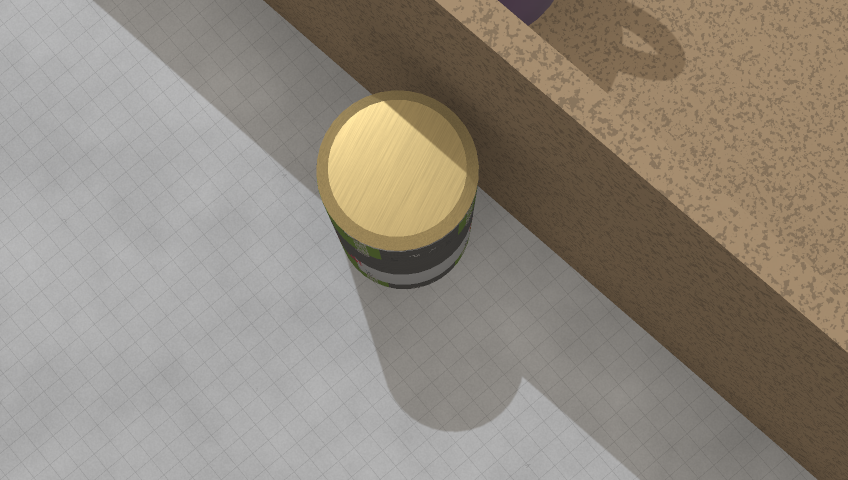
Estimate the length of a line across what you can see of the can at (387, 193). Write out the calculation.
Real size ≈ 5.1 cm
Endpoints: (328, 213), (478, 163)
Size in the image = √((478 − 328)² + (213 − 163)²) = 158 px
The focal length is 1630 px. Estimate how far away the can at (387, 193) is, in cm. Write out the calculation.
Depth = focal length × real size / size in the image = 1630 × 5.1 / 158 = 52.6 cm
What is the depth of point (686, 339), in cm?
59.9
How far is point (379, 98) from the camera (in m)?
0.531
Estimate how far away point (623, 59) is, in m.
0.665
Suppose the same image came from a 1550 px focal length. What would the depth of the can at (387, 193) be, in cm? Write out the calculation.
Depth = focal length × real size / size in the image = 1550 × 5.1 / 158 = 50.0 cm
